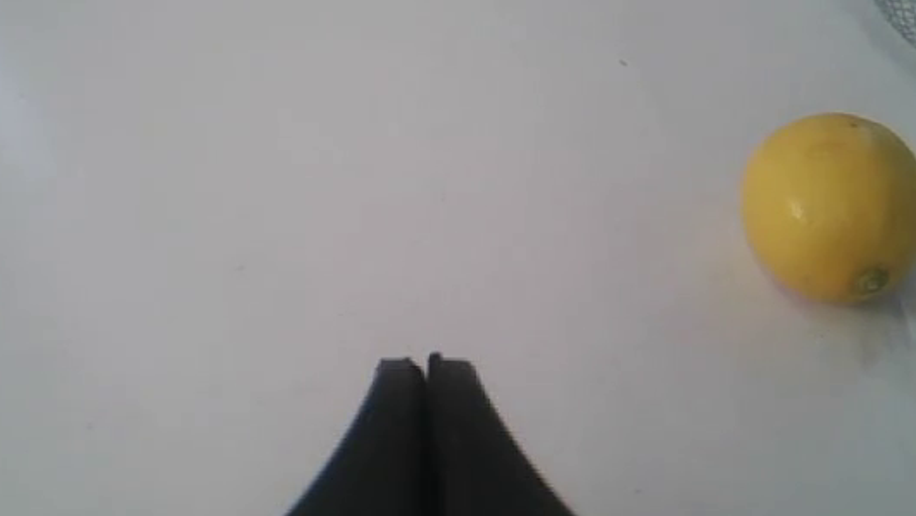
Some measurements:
Relative to the lemon, is a rightward gripper move in the camera view a move away from or toward it?
[A] away from
[B] toward
B
Does dragging the lemon leftward take it away from the middle of the image?
[A] yes
[B] no
B
